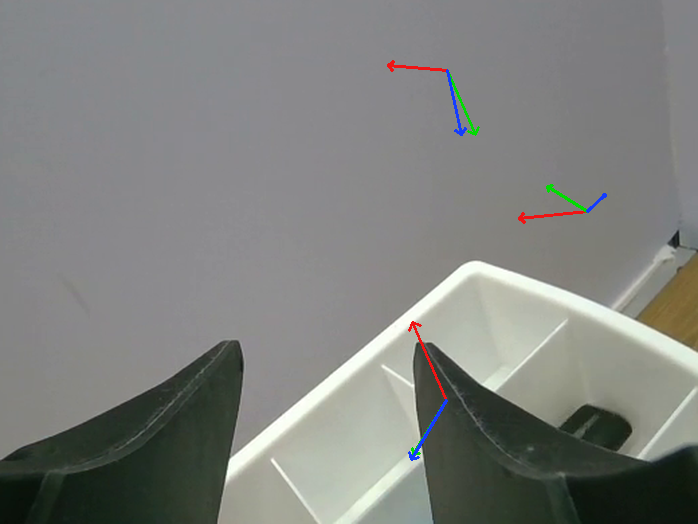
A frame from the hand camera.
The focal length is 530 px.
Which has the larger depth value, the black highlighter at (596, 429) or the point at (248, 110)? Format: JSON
{"value": "point at (248, 110)"}

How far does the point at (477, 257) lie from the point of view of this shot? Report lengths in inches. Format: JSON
{"value_in": 17.2}

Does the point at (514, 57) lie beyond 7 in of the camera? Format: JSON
{"value": true}

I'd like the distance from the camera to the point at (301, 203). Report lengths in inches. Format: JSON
{"value_in": 13.2}

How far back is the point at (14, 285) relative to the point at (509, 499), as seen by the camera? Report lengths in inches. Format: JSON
{"value_in": 7.8}

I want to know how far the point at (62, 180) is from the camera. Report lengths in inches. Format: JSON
{"value_in": 10.2}

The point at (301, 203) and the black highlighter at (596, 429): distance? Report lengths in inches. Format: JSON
{"value_in": 8.2}

